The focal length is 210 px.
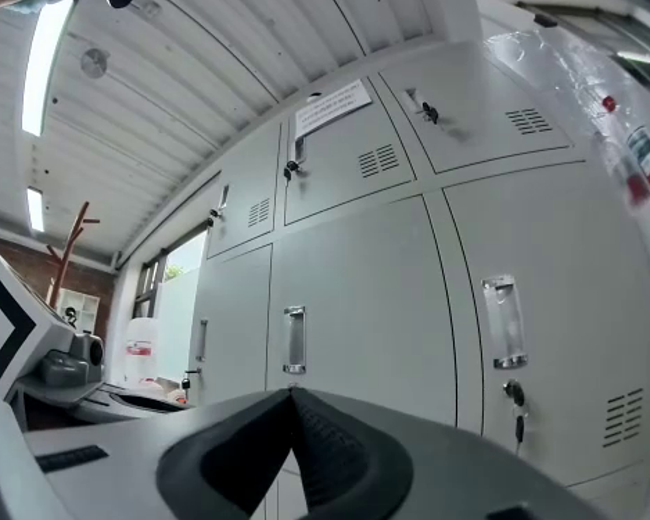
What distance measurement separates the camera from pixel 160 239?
8.073 ft

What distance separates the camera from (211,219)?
554 mm

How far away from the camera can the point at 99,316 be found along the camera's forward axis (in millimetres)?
2426

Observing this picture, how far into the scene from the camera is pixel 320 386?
273mm

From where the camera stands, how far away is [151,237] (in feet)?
7.934

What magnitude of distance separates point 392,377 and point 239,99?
1987 mm

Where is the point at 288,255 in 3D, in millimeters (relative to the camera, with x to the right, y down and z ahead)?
(-68, -9, 395)

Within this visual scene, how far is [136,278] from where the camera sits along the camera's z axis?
278.2 cm

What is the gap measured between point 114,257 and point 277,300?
15.560 ft

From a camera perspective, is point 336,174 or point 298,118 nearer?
point 336,174

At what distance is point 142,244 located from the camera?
2613mm

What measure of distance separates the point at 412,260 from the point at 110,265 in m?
5.004

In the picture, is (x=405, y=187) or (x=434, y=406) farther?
(x=405, y=187)

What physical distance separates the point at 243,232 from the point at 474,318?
490 millimetres

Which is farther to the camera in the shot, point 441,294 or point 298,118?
point 298,118

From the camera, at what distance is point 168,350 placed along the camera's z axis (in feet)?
5.900

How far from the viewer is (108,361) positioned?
211.5 cm

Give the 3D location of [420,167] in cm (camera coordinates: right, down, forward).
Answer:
(16.0, -15.5, 33.2)

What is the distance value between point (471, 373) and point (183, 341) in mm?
2275

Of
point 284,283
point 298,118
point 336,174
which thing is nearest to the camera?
point 284,283

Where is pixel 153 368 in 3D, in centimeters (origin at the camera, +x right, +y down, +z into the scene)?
(-117.1, 73.1, 102.2)

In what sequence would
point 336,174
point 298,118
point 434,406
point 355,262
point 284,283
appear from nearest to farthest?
point 434,406
point 355,262
point 284,283
point 336,174
point 298,118

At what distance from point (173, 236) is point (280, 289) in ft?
9.602
